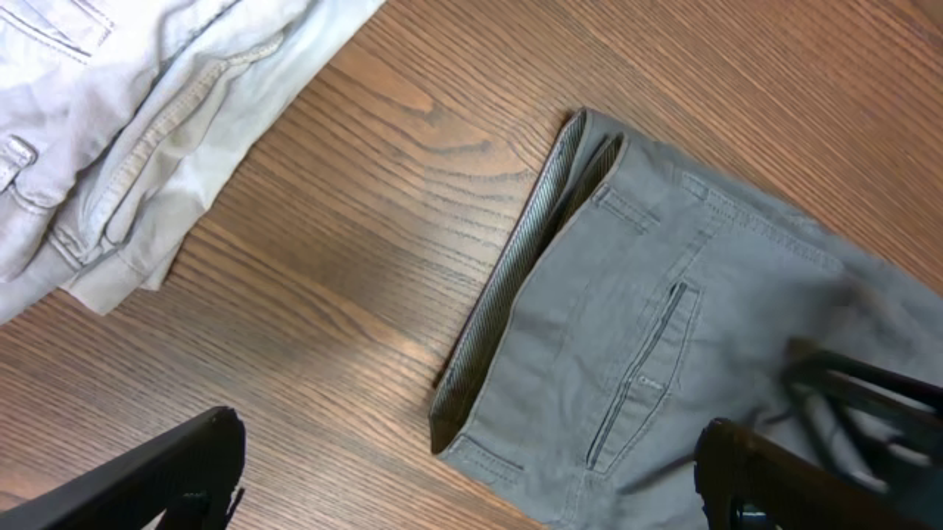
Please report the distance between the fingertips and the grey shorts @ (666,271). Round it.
Approximately 25 cm.
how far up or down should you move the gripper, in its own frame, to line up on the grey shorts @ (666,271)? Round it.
7 cm down.
